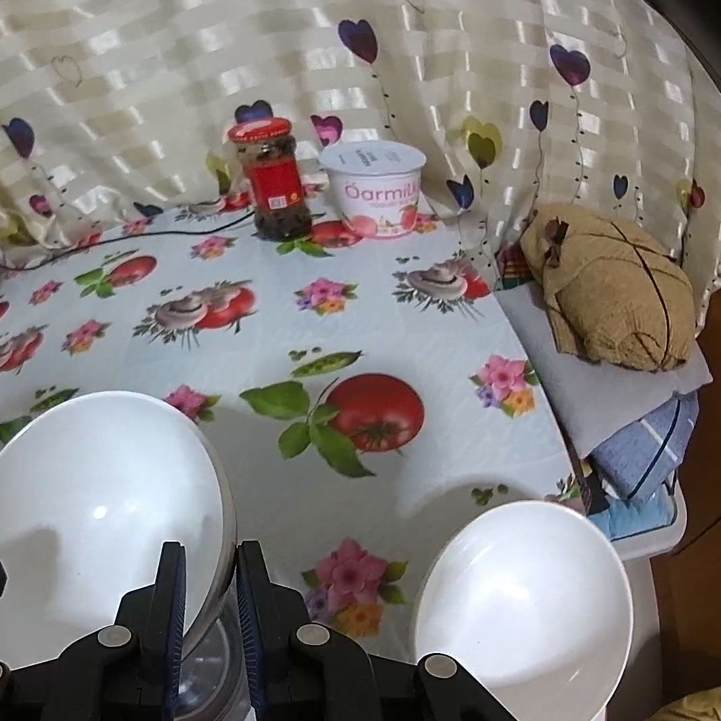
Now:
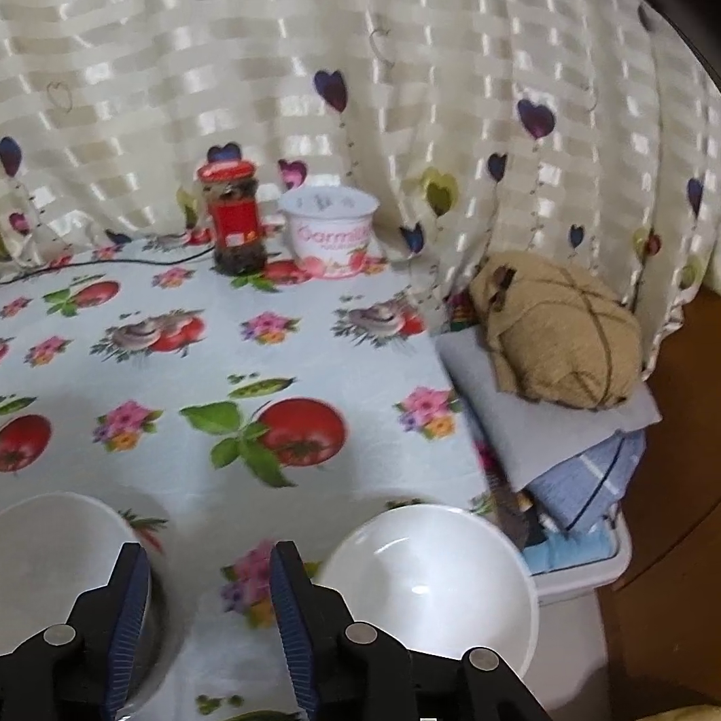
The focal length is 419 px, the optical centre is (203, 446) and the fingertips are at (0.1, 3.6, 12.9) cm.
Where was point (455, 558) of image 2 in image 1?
[557, 558]
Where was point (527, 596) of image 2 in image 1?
[625, 595]
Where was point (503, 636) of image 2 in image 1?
[599, 639]
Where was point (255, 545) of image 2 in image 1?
[336, 545]
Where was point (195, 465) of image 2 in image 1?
[261, 455]
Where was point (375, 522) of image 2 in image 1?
[477, 522]
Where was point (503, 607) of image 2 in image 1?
[602, 608]
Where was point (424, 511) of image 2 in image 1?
[525, 508]
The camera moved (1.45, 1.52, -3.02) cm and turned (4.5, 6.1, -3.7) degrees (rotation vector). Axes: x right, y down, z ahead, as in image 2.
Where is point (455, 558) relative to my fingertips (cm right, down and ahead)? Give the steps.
In image 1: (557, 558)
Lens distortion: too large to triangulate
Estimated depth ≈ 17.9 cm
Right of the camera ≈ 12.7 cm
Down from the camera ≈ 5.7 cm
From the fingertips = (right, down, depth) - fingertips = (12.7, 5.7, 17.9) - (0.1, 3.6, 12.9) = (12.6, 2.1, 5.0) cm
Between the fingers? no
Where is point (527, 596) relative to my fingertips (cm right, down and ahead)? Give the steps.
In image 1: (625, 595)
Lens distortion: too large to triangulate
Estimated depth ≈ 14.3 cm
Right of the camera ≈ 15.2 cm
Down from the camera ≈ 7.0 cm
From the fingertips = (right, down, depth) - fingertips = (15.2, 7.0, 14.3) - (0.1, 3.6, 12.9) = (15.1, 3.4, 1.4) cm
Between the fingers? no
